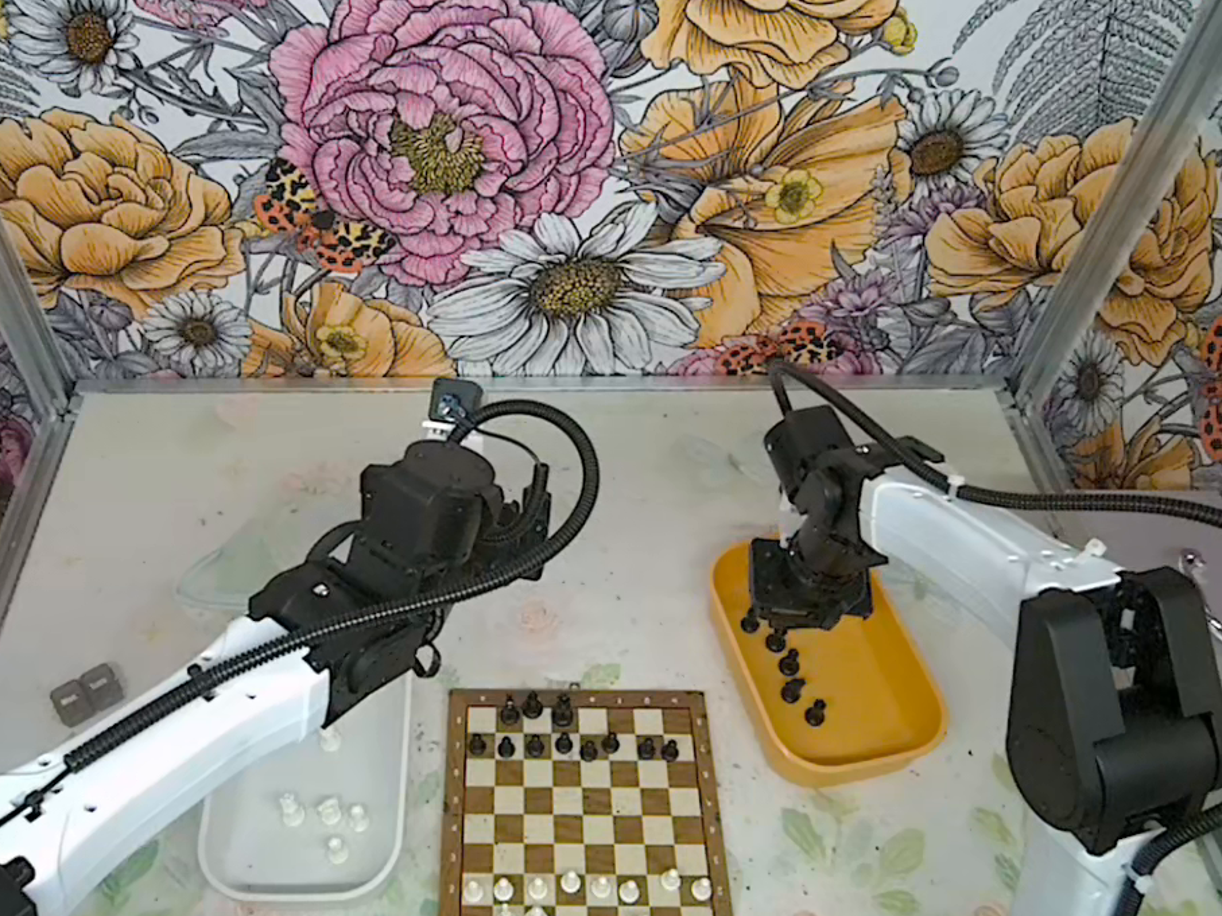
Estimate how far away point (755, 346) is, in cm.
125.5
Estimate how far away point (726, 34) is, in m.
0.963
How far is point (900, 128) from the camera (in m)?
1.038
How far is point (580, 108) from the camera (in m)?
1.020
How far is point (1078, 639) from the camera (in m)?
0.524
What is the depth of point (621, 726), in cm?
94.3
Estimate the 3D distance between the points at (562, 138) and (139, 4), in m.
0.417
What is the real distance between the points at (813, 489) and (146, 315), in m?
0.821
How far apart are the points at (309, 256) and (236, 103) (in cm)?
19.0
